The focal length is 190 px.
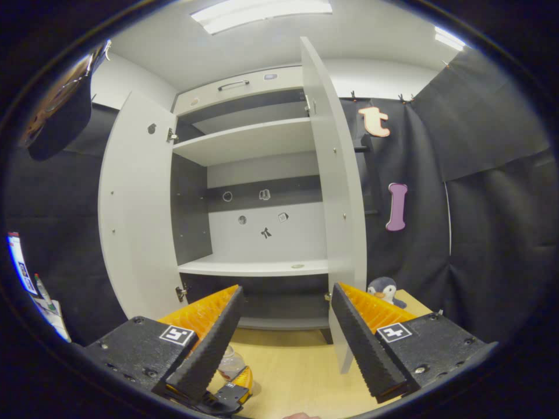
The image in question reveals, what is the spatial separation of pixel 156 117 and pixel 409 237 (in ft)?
4.192

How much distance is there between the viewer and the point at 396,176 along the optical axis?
84.7 centimetres

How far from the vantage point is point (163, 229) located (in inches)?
19.15

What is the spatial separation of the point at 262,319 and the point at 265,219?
437 millimetres

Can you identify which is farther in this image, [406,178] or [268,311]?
[406,178]

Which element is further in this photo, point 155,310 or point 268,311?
point 268,311

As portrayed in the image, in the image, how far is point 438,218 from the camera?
0.781 meters

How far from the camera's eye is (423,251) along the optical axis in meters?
0.815

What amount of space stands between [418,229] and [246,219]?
3.006 feet

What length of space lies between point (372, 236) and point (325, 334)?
60.8 centimetres

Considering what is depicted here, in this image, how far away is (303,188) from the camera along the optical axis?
0.719m

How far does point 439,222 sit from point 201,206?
125.0 cm

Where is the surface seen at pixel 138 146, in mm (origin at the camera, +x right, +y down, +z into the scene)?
(-377, -195, 368)

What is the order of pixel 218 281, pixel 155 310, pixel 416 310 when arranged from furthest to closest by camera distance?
pixel 218 281
pixel 416 310
pixel 155 310

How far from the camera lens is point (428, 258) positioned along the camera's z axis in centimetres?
80.4

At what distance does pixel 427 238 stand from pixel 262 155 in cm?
100.9

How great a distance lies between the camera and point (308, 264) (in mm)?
512

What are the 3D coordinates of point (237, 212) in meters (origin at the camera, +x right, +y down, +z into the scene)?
(-0.175, 0.012, 0.761)

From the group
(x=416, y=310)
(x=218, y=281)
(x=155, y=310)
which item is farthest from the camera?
(x=218, y=281)

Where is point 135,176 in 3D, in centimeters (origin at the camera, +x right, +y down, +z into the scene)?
(-37.3, -9.9, 37.0)

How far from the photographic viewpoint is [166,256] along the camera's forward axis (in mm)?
479

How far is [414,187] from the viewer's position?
2.701 ft

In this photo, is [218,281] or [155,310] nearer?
[155,310]
